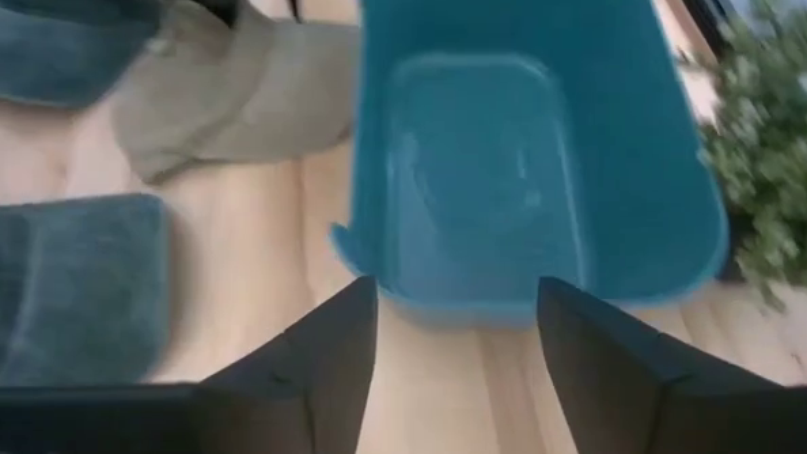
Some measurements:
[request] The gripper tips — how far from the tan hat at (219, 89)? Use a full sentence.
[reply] Measured at the fingertips, my distance to the tan hat at (219, 89) is 0.320 meters.
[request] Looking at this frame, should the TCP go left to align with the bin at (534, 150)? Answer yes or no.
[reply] no
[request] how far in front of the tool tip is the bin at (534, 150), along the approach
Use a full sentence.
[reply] The approach-axis offset between the TCP and the bin at (534, 150) is 0.256 meters.
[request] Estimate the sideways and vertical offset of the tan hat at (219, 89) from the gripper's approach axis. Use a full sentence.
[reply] In the gripper frame, pointing the fingers straight at the tan hat at (219, 89) calls for a shift of 0.174 meters left and 0.030 meters up.
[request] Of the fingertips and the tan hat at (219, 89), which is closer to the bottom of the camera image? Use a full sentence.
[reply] The fingertips are closer to the bottom edge than the tan hat at (219, 89).
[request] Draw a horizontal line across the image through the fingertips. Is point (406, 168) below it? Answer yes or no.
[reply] No.
